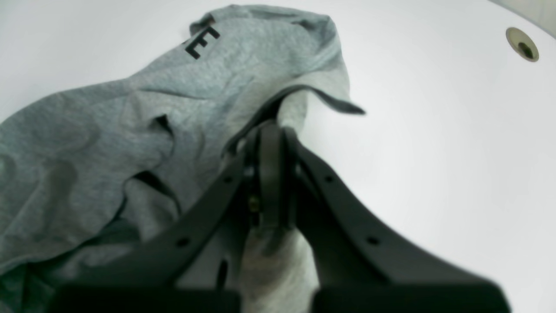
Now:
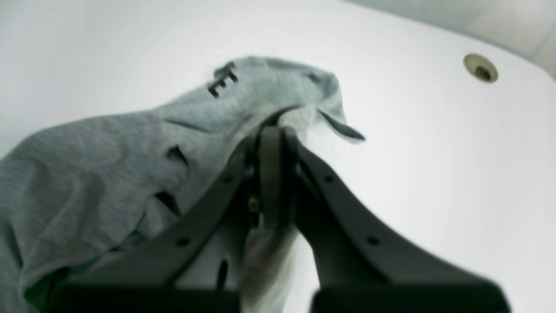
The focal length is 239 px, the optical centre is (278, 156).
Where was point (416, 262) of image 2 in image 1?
on the gripper
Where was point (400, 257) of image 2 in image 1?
on the gripper
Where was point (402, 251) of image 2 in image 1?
on the gripper
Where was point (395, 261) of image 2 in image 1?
on the gripper
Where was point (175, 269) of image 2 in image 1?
on the gripper
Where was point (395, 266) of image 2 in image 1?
on the gripper
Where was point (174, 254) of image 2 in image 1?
on the gripper
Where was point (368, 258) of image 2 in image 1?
on the gripper
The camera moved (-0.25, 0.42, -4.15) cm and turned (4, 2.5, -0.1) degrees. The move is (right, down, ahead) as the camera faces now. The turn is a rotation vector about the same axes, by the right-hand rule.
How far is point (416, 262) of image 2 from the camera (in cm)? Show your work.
Match in image 1: it moves with the camera, so can't triangulate
Depth ≈ 5.2 cm
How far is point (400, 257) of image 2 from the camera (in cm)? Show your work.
Match in image 1: it moves with the camera, so can't triangulate
Depth ≈ 5.4 cm
